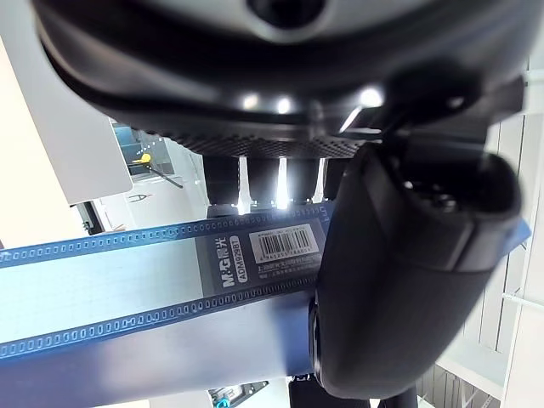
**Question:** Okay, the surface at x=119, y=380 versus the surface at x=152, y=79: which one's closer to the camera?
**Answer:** surface at x=152, y=79

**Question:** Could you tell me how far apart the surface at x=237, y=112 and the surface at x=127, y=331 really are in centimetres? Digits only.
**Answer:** 7.1

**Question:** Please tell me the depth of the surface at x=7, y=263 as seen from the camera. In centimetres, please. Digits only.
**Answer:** 8.4

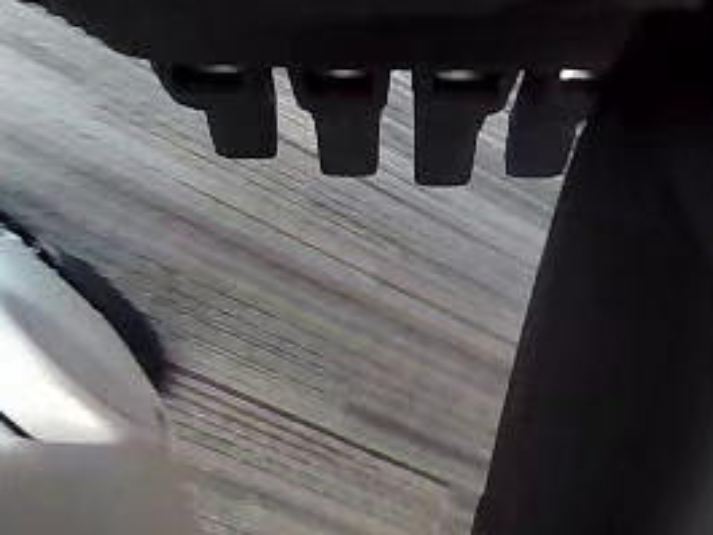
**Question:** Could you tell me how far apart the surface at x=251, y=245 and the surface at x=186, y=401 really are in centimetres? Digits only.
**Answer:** 11.5

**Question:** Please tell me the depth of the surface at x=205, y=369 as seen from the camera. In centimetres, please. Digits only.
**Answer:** 55.4

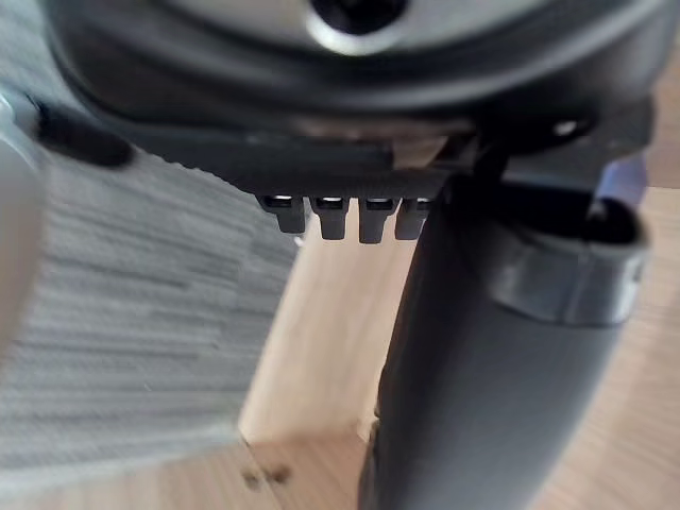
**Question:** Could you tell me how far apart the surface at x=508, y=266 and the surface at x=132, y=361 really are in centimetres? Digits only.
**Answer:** 75.1

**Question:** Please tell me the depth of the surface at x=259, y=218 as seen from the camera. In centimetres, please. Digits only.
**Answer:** 67.4

